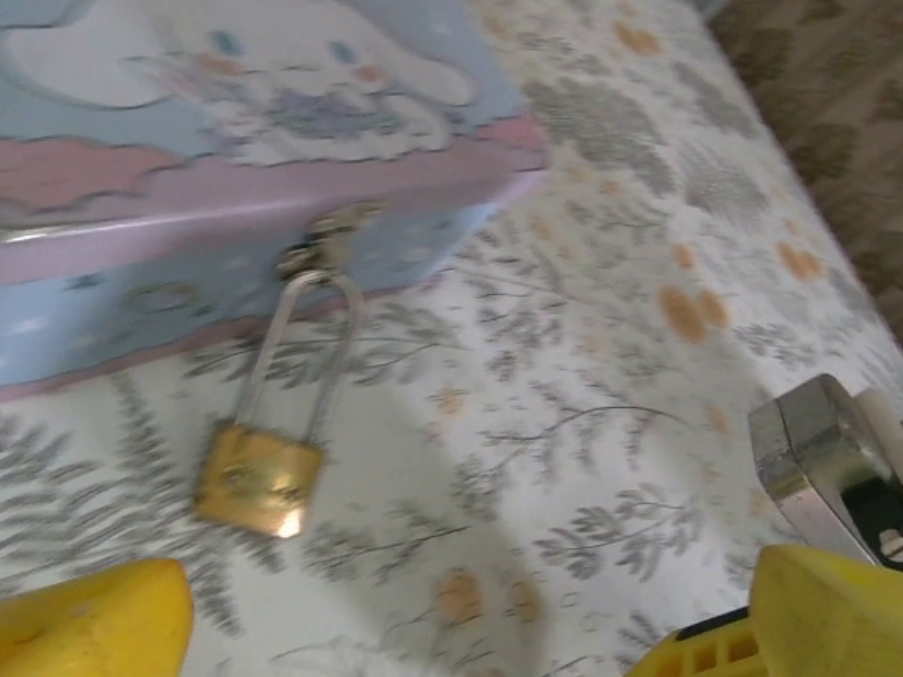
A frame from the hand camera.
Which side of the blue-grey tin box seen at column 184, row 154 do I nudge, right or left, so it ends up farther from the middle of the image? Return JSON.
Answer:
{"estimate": "right"}
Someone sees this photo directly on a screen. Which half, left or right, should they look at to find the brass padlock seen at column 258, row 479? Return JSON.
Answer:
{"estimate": "left"}
